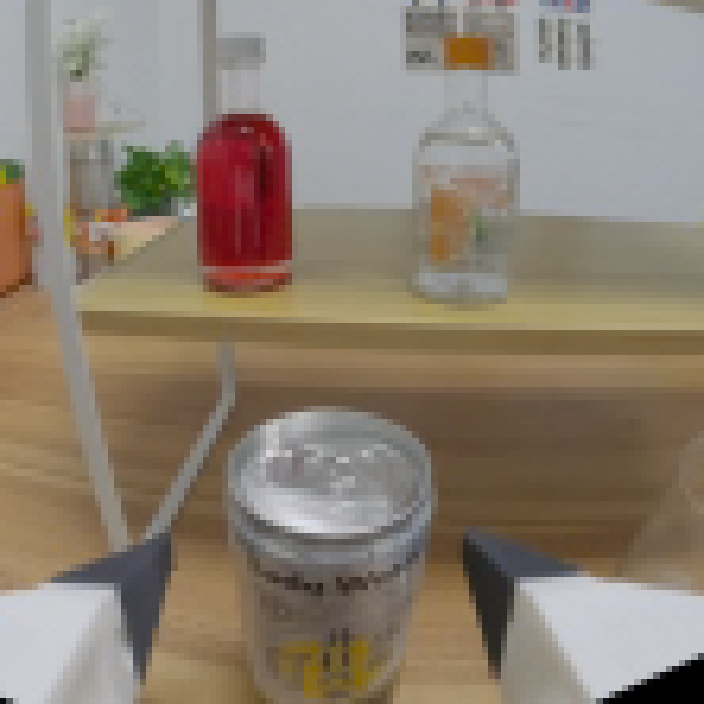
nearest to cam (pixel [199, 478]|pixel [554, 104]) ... pixel [199, 478]
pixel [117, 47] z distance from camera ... 1.47m
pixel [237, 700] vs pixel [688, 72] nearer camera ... pixel [237, 700]
